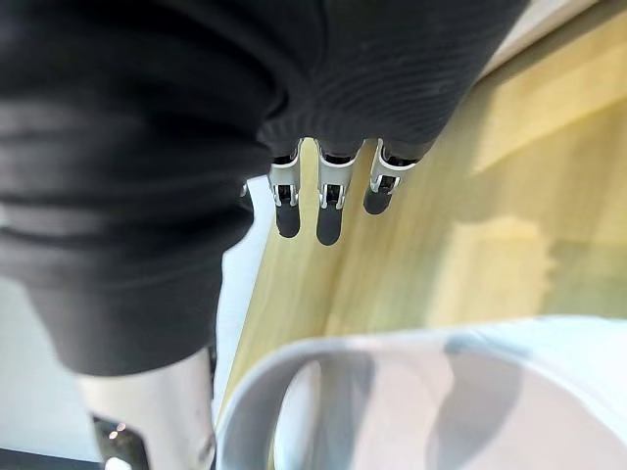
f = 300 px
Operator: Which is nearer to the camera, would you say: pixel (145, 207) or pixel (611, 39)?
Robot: Pixel (145, 207)
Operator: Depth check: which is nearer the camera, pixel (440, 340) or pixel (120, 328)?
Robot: Pixel (120, 328)
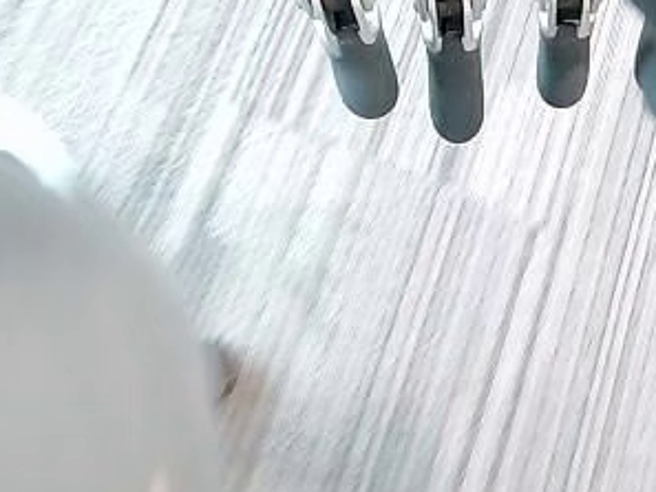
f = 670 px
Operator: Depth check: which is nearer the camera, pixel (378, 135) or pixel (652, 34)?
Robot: Pixel (652, 34)
